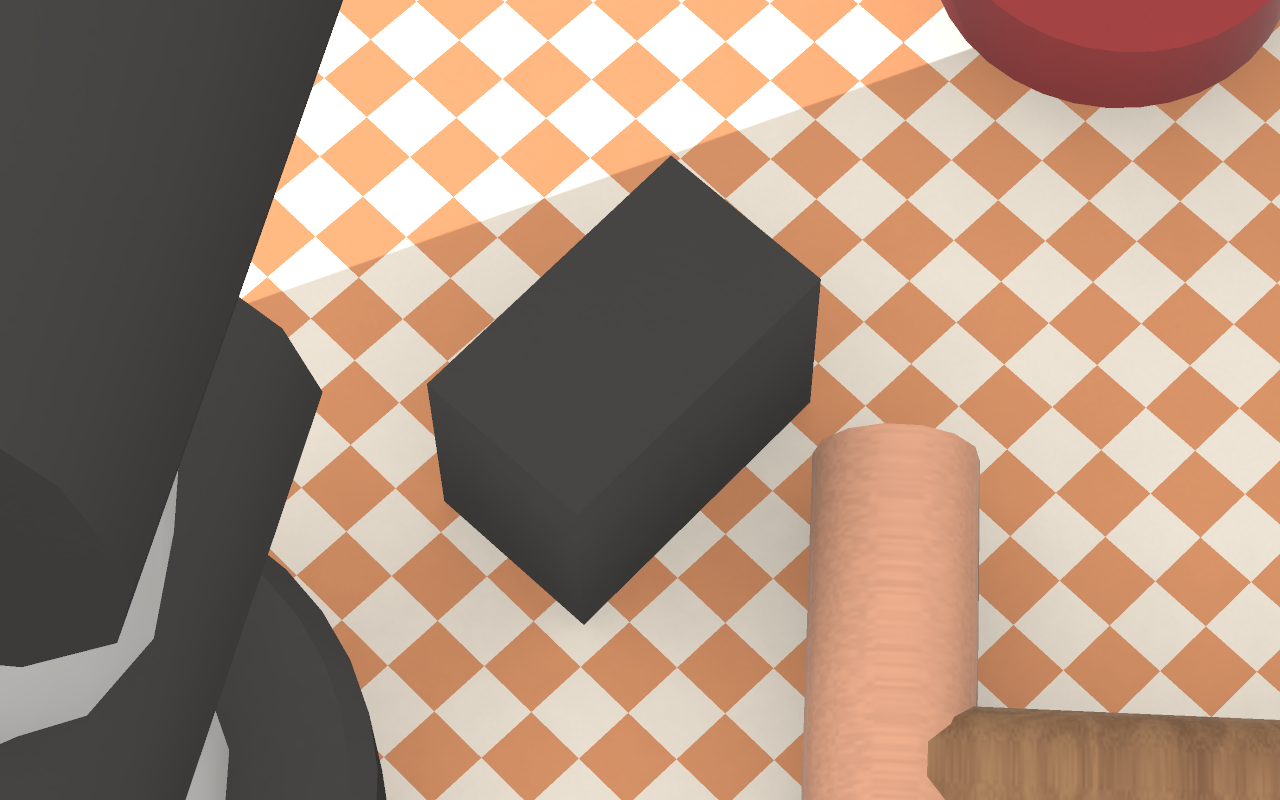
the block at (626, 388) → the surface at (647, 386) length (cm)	0.3
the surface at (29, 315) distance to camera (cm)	27.2
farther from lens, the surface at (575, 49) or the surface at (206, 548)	surface at (575, 49)
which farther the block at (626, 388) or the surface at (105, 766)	block at (626, 388)
